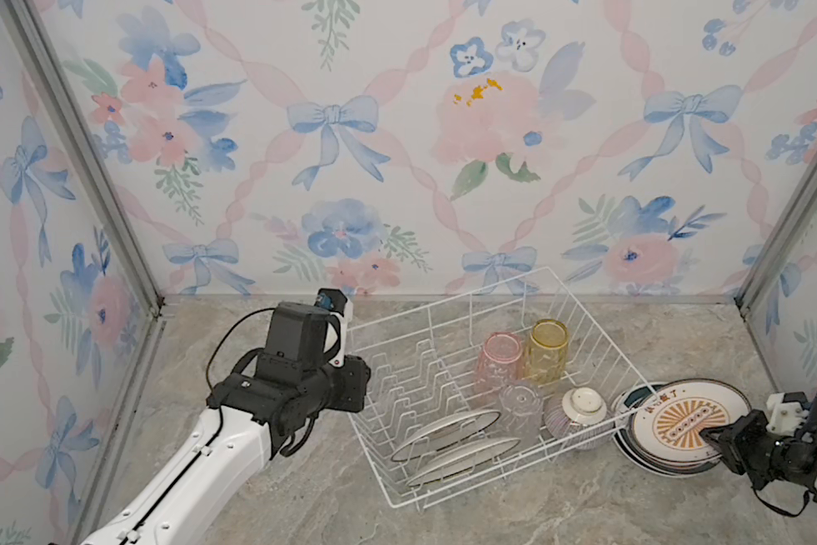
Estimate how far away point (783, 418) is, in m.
0.88
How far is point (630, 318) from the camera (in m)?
1.20
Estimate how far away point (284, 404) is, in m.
0.60
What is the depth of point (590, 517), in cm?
94.7
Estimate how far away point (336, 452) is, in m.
1.01
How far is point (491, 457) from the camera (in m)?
0.97
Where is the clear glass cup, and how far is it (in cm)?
(515, 414), 93.2 cm
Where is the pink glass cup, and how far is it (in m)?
(501, 362), 0.988 m
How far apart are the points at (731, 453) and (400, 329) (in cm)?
60.0
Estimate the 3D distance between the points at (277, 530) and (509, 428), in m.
0.38
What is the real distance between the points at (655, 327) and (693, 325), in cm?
7.2
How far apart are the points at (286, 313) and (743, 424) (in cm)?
63.6
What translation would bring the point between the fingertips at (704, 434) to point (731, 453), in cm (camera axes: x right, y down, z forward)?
-0.6, 1.6, -9.2
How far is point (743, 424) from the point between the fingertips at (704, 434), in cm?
10.2
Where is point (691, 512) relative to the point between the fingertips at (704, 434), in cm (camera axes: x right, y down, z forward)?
-2.1, 12.0, -0.1
